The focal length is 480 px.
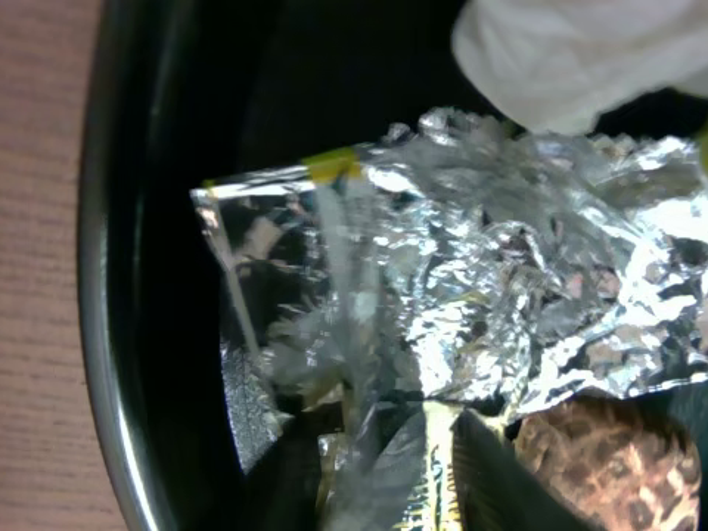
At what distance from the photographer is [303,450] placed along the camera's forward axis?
77 mm

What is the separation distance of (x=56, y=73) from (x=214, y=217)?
0.132 feet

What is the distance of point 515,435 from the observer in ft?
0.31

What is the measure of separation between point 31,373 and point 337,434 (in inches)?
2.77

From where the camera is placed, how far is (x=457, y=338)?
0.255 ft

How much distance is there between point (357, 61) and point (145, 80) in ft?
0.11

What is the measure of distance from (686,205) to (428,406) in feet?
0.17

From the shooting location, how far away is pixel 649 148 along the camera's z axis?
0.232ft

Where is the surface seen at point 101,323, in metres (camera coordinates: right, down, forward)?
(-0.038, 0.009, 0.075)

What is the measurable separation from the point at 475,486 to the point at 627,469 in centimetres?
3.8

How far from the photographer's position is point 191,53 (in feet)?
0.23

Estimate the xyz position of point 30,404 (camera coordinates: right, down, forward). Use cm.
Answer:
(-7.1, 3.1, 10.9)

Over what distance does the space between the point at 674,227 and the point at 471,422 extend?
46mm

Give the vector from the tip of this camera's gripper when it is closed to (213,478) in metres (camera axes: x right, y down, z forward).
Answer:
(-0.036, 0.012, 0.008)

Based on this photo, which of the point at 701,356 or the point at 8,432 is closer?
the point at 701,356

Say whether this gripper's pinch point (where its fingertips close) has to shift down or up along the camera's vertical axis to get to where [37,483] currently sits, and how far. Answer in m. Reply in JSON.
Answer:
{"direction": "down", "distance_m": 0.018}

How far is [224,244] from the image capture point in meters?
0.07

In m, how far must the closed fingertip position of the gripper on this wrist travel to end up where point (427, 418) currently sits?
0.02

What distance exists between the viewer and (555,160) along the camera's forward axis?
72 millimetres

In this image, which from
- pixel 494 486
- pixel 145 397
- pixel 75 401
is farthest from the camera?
pixel 75 401

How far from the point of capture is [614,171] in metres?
0.07

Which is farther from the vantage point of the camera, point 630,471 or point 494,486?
point 630,471

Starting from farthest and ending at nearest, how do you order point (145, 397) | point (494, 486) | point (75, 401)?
point (75, 401), point (145, 397), point (494, 486)

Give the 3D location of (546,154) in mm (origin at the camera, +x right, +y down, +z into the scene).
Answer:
(30, -17, 72)

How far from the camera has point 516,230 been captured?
7.2cm

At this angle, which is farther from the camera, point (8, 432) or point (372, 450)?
point (8, 432)

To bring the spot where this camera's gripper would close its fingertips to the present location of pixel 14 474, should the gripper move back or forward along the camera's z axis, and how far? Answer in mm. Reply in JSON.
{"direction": "forward", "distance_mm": 22}
